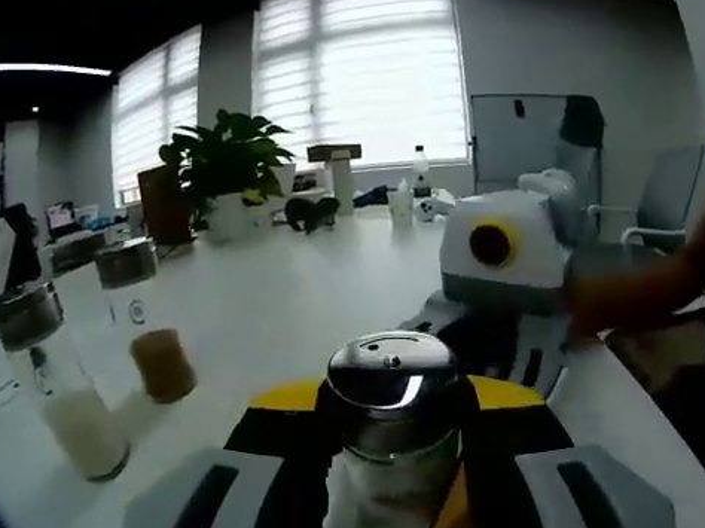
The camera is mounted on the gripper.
what is distance between the bottle at (391, 424) and the plant at (219, 164)
In inches, please.
Answer: 32.4 inches
how much deeper in the frame is the spot at pixel (200, 58) than the spot at pixel (562, 229)
In inches, please.
Answer: 84.0 inches
Quick one: depth of the spot at pixel (194, 201)? In inches, please.
Answer: 29.5 inches
Depth reading at the spot at pixel (405, 42)? In inches, please.
Answer: 74.3 inches
Estimate depth: the bottle at (391, 424). In inches, please.
Answer: 3.2 inches
does the camera sit more than 20 inches from the plant at (219, 164)
(yes/no)
Answer: yes
